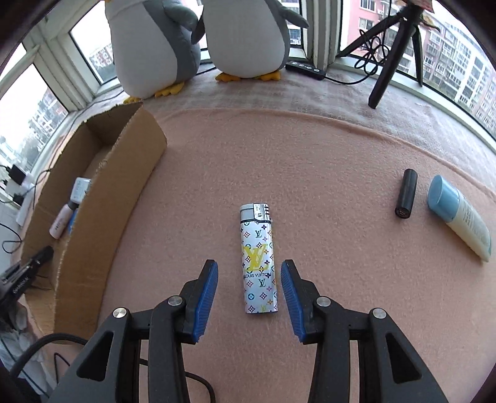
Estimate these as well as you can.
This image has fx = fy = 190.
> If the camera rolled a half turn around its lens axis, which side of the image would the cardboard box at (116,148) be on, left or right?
Right.
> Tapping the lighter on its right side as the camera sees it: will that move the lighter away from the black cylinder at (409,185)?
Yes.
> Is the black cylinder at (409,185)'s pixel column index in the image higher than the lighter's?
Yes.
